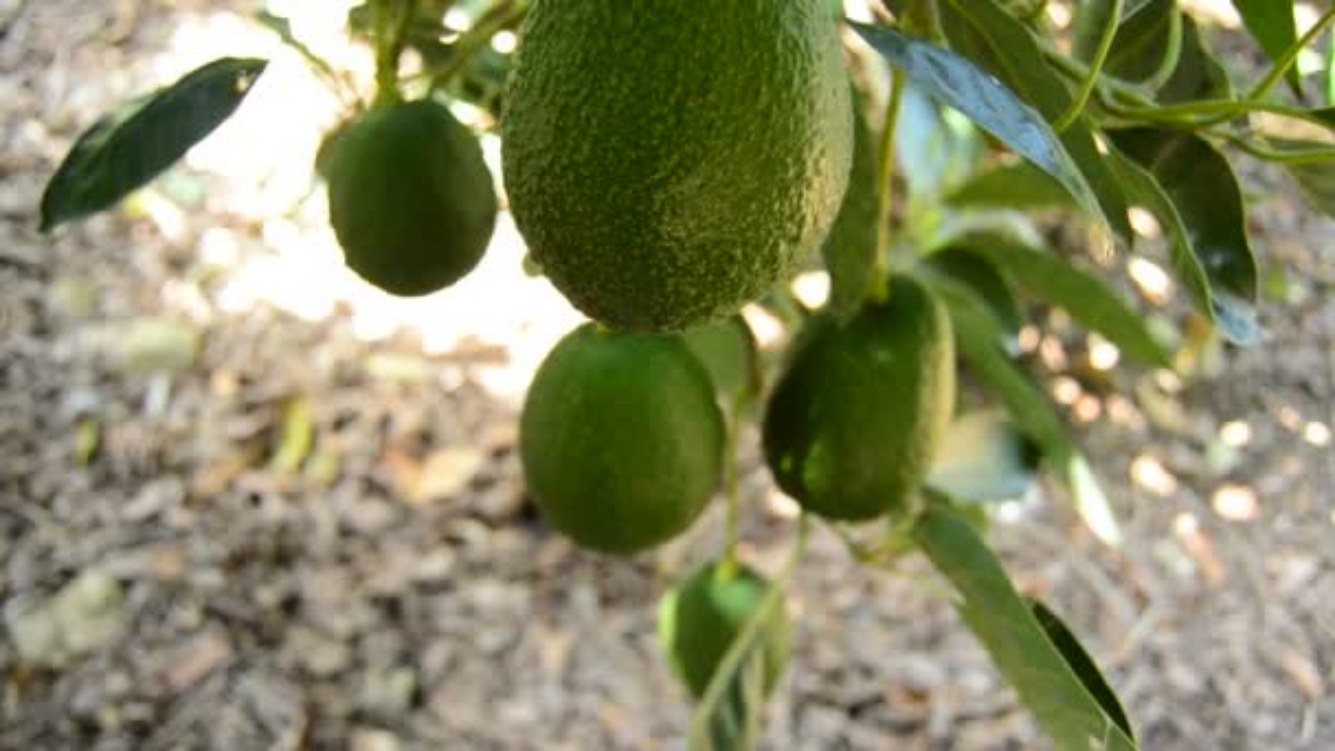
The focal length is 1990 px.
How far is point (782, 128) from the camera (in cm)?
51.5
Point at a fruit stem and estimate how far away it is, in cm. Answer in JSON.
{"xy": [885, 187], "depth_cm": 65.7}
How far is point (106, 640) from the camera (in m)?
1.106
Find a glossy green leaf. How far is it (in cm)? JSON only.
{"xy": [1028, 407], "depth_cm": 85.4}
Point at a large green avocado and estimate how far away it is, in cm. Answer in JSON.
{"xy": [864, 407], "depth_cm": 69.0}
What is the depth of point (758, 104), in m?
0.512
